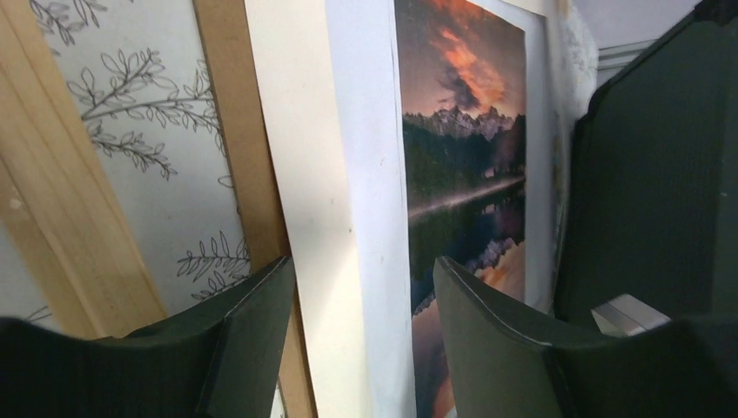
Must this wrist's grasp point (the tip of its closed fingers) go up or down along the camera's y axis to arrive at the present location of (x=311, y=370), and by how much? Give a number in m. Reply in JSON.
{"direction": "down", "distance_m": 0.052}

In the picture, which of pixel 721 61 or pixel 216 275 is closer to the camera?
pixel 216 275

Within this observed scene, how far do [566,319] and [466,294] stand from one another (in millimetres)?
379

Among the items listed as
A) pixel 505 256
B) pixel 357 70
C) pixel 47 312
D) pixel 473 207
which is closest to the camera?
pixel 47 312

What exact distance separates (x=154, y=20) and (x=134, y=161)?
4.3cm

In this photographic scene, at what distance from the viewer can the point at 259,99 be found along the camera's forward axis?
140 millimetres

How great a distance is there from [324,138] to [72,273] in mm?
101

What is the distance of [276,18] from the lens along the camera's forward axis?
0.142 metres

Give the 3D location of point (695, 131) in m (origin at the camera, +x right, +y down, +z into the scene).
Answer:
(0.252, -0.063, 0.287)

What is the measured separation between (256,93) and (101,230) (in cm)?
6.9

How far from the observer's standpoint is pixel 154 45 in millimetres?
112

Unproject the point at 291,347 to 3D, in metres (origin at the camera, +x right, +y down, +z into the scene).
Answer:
(-0.034, 0.057, 0.158)

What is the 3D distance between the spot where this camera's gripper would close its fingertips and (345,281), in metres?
0.035

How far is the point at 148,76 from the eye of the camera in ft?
0.367

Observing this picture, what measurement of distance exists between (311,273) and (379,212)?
0.169 feet

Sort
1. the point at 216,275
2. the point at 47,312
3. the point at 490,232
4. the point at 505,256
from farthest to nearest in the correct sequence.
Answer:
the point at 505,256, the point at 490,232, the point at 216,275, the point at 47,312

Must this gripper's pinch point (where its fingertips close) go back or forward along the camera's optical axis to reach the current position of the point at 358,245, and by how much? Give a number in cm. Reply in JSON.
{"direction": "forward", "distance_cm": 3.6}

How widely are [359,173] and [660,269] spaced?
0.265 m

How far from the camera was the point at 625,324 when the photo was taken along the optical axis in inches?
7.85

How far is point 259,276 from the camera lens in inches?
4.53

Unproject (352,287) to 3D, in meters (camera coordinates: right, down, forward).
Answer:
(-0.009, 0.037, 0.184)

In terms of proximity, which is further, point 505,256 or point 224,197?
point 505,256

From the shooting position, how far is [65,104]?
0.298ft

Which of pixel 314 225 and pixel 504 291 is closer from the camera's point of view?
pixel 314 225

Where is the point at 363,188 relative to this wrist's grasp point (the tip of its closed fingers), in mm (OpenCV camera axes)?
(-1, -31, 36)

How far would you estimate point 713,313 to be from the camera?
24.1 cm

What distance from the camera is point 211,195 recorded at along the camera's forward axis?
0.422ft
